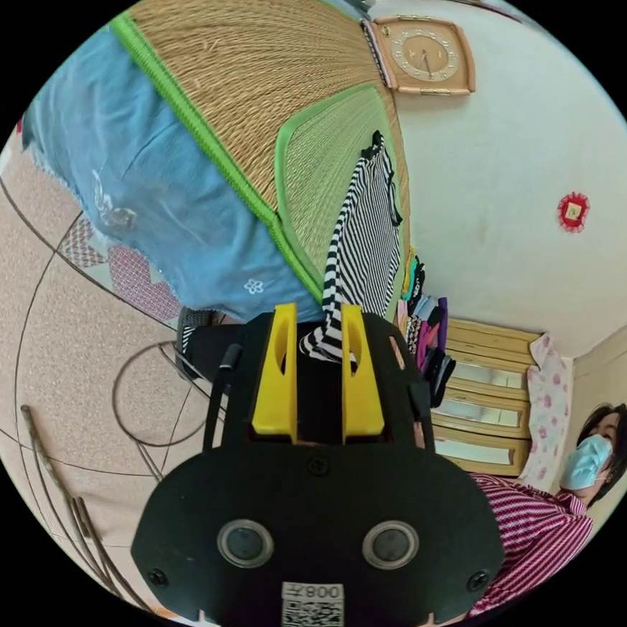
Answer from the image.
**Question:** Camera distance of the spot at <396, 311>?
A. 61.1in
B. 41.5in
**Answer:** B.

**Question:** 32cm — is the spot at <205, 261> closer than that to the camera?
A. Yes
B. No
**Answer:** A.

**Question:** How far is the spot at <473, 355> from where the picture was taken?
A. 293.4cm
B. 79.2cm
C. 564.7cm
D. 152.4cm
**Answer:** D.

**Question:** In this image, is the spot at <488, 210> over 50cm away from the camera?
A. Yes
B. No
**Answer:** A.

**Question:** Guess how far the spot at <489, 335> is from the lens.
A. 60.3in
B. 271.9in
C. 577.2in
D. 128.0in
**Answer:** A.

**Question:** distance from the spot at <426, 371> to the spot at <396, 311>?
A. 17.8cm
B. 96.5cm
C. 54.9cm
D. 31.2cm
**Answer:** C.

